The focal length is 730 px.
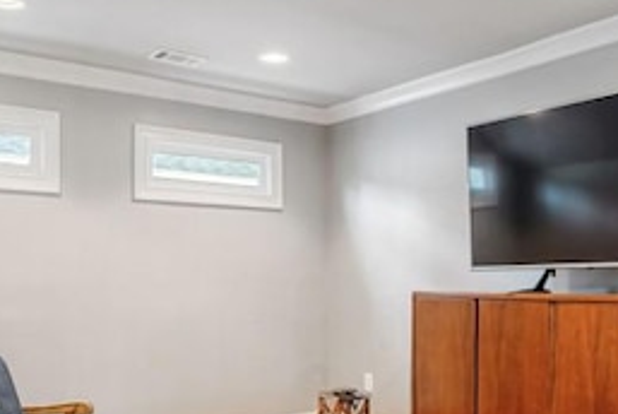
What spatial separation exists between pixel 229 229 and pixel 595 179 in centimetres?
256

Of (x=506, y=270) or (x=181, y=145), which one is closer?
(x=506, y=270)

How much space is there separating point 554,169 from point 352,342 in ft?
7.27

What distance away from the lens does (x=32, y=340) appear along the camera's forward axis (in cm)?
424

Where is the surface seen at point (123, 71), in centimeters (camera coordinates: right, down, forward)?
(-112, -81, 466)

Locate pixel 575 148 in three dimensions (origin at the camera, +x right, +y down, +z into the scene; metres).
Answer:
(1.26, -0.27, 3.44)

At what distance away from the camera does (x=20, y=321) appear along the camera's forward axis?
4217mm

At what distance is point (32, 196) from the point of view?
4.34 meters

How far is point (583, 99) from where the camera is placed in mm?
3661

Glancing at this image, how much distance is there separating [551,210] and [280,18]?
162 centimetres

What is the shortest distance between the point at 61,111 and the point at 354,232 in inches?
82.3

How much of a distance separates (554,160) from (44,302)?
9.66 ft

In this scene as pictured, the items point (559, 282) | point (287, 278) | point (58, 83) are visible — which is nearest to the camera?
point (559, 282)

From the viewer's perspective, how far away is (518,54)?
163 inches

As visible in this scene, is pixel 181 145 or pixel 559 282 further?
pixel 181 145

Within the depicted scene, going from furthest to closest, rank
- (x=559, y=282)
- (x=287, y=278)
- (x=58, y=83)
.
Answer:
(x=287, y=278) → (x=58, y=83) → (x=559, y=282)

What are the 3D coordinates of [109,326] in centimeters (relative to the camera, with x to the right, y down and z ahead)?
(-122, 75, 452)

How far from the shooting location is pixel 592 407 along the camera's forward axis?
10.1 feet

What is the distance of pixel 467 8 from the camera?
3528mm

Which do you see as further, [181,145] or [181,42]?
[181,145]

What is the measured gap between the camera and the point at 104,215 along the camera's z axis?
15.1ft

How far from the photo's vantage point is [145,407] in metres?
4.59

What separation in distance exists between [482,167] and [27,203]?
102 inches
